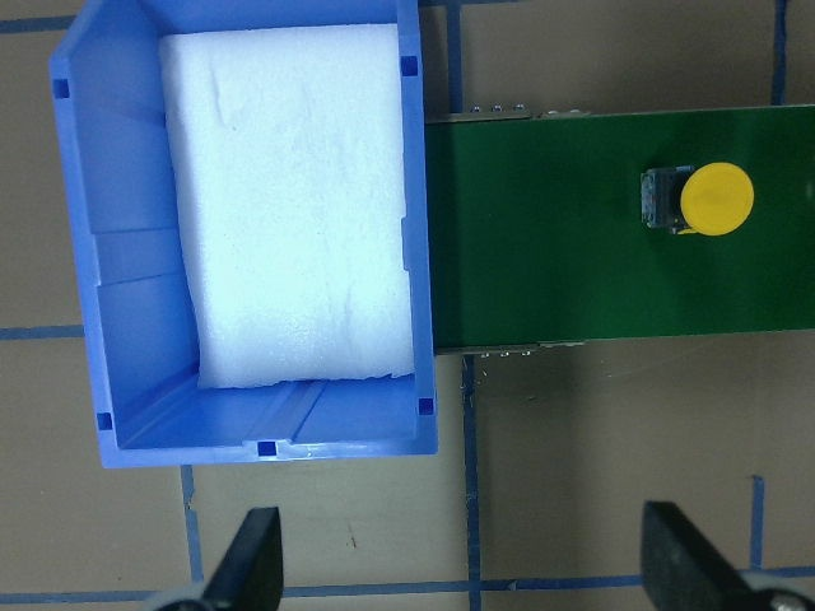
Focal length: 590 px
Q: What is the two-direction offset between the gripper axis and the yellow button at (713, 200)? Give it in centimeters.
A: 15.5 cm to the right, 9.8 cm up
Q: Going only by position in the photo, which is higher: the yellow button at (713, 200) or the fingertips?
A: The yellow button at (713, 200)
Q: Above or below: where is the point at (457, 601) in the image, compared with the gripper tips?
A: Below
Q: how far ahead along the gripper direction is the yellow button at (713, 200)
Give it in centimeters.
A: Approx. 18.1 cm
